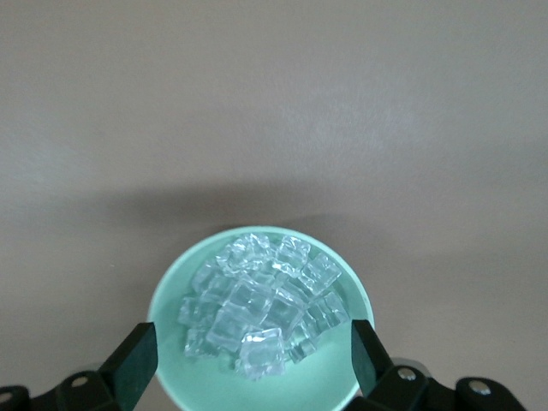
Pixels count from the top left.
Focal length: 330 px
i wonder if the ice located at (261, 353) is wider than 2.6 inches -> No.
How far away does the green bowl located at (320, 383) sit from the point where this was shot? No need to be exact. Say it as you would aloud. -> Eight inches.
